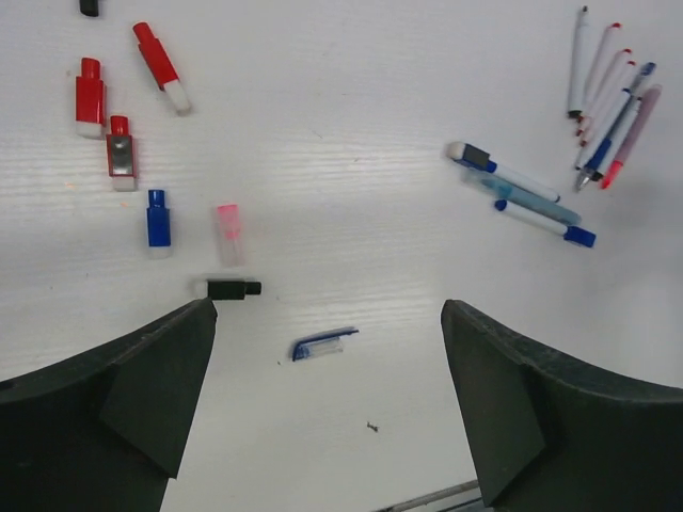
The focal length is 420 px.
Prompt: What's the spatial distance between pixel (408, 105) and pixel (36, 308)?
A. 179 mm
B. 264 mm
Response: B. 264 mm

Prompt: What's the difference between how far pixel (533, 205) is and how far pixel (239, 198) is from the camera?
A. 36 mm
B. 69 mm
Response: B. 69 mm

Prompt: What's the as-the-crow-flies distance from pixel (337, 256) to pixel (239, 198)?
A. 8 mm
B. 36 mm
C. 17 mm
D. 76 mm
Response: D. 76 mm

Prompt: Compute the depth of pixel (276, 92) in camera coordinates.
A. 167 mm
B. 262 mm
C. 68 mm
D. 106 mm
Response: B. 262 mm

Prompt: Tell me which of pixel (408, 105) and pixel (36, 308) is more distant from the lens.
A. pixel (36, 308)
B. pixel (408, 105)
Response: B. pixel (408, 105)

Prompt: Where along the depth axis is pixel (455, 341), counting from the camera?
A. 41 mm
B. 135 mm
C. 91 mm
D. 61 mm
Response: B. 135 mm

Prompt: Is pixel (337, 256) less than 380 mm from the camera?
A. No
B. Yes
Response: B. Yes

